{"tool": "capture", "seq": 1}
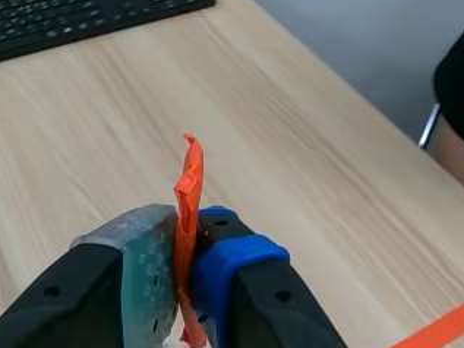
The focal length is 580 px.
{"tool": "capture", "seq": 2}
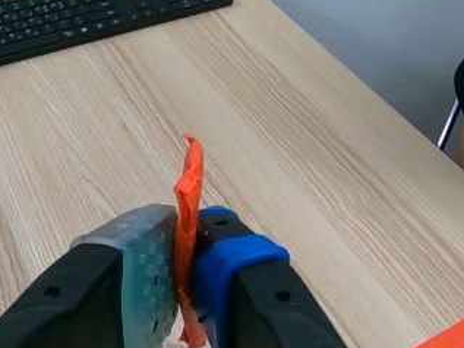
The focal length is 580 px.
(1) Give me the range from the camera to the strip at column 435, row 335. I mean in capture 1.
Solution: 440mm.
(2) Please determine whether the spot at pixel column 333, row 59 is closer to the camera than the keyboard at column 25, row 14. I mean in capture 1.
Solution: No.
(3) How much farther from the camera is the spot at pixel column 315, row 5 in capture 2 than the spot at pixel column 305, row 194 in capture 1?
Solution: 349mm.
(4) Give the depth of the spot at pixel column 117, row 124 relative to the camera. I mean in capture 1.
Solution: 604mm.
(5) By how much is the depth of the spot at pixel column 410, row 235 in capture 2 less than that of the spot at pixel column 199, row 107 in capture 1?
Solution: 122mm.
